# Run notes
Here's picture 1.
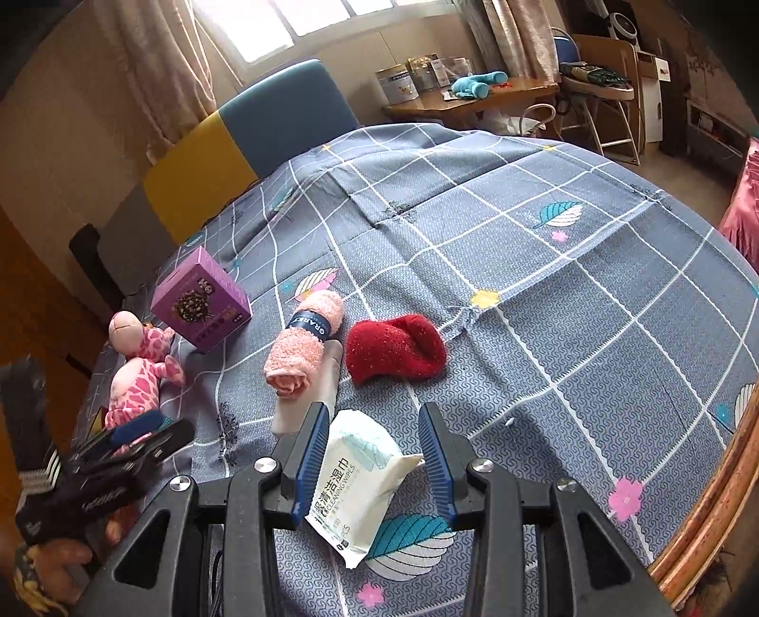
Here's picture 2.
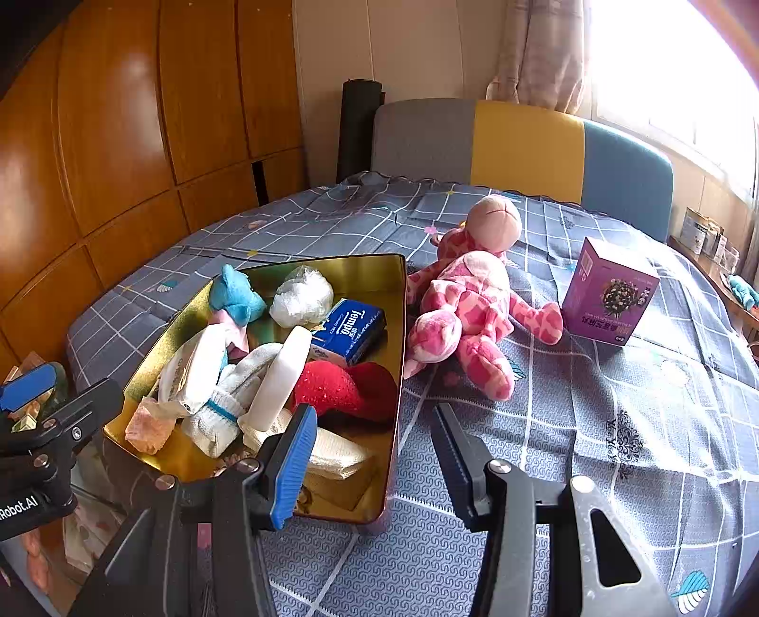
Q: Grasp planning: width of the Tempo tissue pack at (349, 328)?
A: 5.0 cm
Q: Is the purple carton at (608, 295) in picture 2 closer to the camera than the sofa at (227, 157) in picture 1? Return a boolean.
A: true
